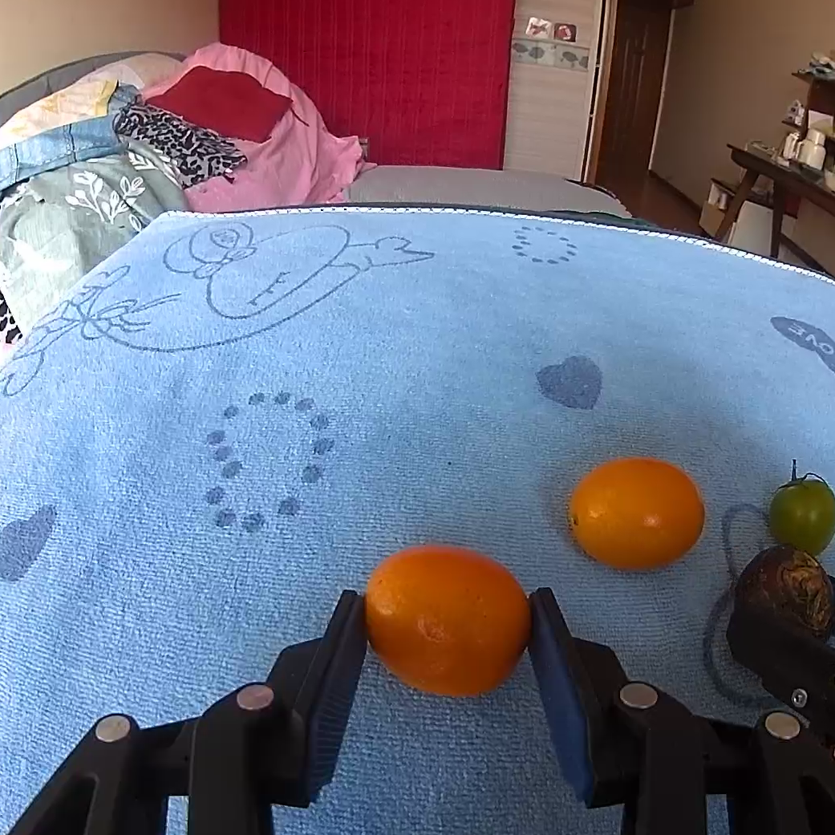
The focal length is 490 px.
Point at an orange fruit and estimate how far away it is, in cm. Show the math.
Position in the image: (449, 618)
Edges: (366, 620), (529, 620)
Span in the image = 529 - 366 = 163 px
Physical span ~ 3.8 cm
Distance from the camera = focal length * physical span / span in the image = 490 * 3.8 / 163 = 11.4 cm
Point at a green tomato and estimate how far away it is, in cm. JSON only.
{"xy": [805, 509], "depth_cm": 14.6}
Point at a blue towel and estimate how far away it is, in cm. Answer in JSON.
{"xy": [261, 405], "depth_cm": 18.9}
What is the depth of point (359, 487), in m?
0.166
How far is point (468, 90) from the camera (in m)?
2.171
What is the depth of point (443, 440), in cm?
18.2
